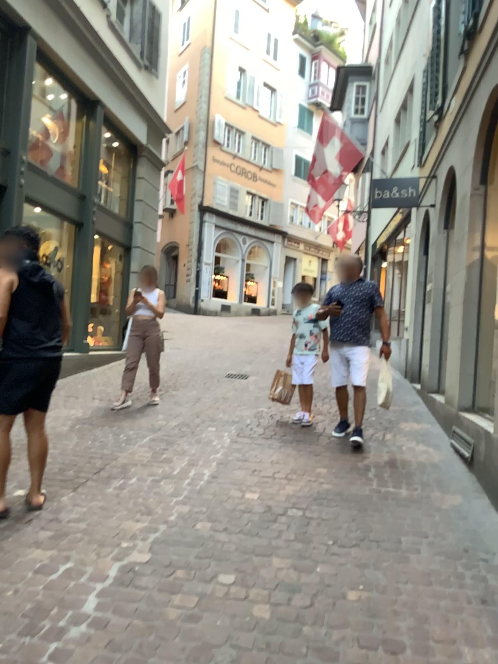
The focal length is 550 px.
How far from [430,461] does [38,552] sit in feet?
9.50

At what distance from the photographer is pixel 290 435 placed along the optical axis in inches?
190

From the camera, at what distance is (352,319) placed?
4898 millimetres

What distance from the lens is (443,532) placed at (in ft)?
10.0

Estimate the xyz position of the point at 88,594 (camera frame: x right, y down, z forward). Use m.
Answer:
(-0.67, 1.13, 2.31)

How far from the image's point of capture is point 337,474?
3900 millimetres

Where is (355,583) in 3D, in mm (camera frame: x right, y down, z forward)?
(482, 1161, 2465)

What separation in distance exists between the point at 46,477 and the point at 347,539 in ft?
6.54

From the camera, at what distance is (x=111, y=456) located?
4.06 meters

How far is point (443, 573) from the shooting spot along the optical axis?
2.60 meters

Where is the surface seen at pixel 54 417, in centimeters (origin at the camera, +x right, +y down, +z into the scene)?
(-175, 84, 497)

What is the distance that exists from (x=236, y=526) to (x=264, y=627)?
0.91m

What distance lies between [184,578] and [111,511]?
0.85 meters

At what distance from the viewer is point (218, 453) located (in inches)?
167

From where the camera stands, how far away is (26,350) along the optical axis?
10.1 ft

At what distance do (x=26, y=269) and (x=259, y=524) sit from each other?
1.95 metres

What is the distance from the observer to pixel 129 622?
2.13 metres
